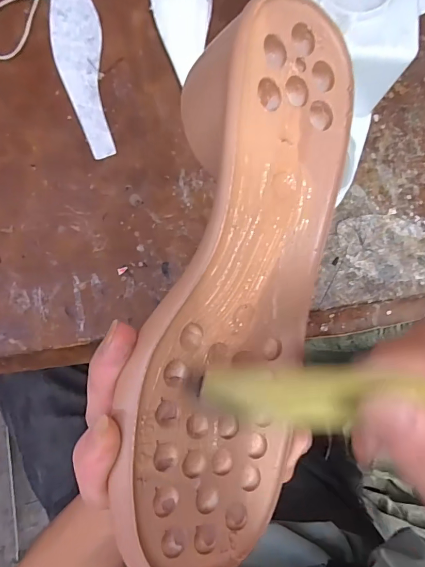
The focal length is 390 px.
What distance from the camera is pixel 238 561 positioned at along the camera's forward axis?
16.2cm

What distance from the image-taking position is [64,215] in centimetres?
36.8

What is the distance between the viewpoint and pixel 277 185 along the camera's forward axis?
16.8 cm

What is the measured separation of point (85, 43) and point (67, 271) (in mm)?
210

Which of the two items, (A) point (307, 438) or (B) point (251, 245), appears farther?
(A) point (307, 438)

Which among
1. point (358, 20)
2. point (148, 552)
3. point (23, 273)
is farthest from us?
point (23, 273)

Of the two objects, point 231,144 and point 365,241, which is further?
point 365,241

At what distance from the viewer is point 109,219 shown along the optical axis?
37.1 cm

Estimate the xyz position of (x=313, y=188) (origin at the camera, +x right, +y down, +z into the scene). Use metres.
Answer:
(0.045, -0.042, 0.174)

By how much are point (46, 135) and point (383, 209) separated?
32.8cm

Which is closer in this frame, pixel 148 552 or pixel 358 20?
pixel 148 552

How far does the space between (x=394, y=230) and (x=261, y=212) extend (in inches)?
10.76

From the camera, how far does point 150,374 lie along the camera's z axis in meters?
0.155

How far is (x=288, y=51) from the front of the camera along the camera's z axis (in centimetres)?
16.6

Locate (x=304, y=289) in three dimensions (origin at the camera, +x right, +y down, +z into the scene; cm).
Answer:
(4.4, 0.3, 18.5)

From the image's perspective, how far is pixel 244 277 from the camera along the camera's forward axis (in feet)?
0.564

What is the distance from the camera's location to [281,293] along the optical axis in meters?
0.183

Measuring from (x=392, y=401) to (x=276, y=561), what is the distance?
241 mm

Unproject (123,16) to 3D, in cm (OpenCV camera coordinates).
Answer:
(-8.2, -24.7, 38.9)

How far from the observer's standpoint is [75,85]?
0.377m

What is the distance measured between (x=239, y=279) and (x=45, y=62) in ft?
1.086

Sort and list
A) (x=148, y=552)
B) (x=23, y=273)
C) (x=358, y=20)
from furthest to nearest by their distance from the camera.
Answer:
(x=23, y=273) → (x=358, y=20) → (x=148, y=552)

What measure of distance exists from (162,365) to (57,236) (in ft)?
0.824
